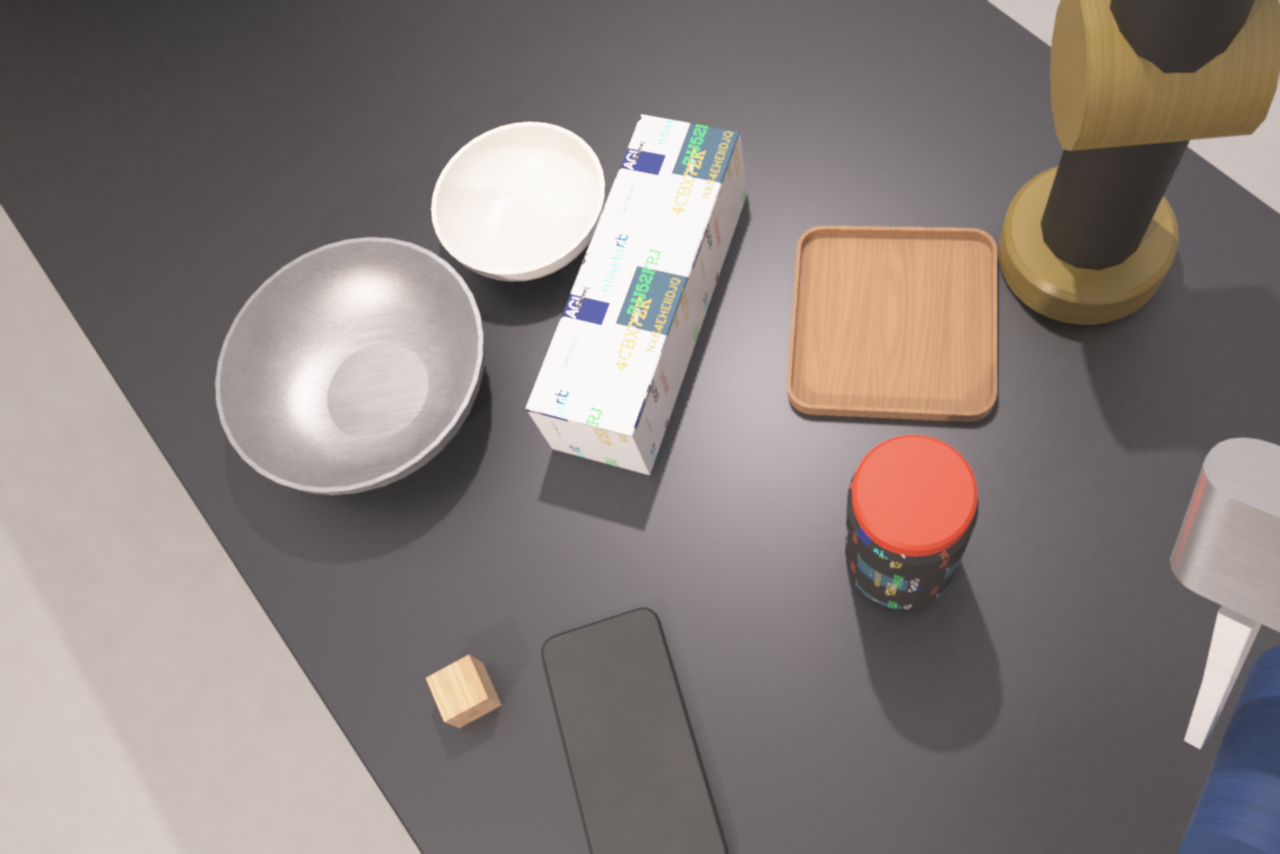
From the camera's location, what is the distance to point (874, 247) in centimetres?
74.7

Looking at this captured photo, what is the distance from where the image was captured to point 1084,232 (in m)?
0.649

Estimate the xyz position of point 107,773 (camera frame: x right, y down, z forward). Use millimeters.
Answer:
(-720, 469, 1501)

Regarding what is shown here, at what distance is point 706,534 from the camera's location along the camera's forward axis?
0.694 metres

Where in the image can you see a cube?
(463,691)

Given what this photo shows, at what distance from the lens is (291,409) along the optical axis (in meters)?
0.763

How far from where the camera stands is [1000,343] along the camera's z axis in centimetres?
71.0

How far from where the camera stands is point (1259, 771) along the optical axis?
0.420 meters

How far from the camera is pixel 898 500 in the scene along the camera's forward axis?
1.814 feet

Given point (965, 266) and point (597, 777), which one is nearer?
point (597, 777)

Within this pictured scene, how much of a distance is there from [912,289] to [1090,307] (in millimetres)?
110

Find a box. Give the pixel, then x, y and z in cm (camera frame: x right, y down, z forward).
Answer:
[641,294], at (0.1, -8.2, 68.4)

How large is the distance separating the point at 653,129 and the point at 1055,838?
1.600 feet

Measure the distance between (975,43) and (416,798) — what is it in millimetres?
638

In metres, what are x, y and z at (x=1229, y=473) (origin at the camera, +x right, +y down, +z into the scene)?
(0.200, 0.016, 0.376)

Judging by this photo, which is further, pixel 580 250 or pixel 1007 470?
pixel 580 250

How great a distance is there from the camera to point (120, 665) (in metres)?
1.557

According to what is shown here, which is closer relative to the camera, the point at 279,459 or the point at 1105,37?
the point at 1105,37

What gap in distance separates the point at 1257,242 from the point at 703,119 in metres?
0.378
